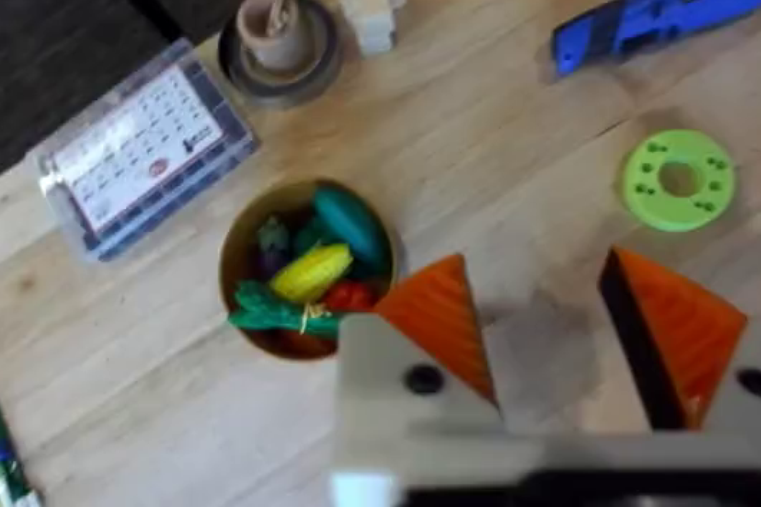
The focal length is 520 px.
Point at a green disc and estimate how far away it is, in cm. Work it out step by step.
Location: (678, 175)
Edges: (624, 181), (734, 181)
Apparent size = 734 - 624 = 110 px
True size ≈ 9.0 cm
Depth = focal length × true size / apparent size = 520 × 9.0 / 110 = 42.5 cm
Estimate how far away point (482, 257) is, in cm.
47.9
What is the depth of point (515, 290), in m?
0.47
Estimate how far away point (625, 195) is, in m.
0.46
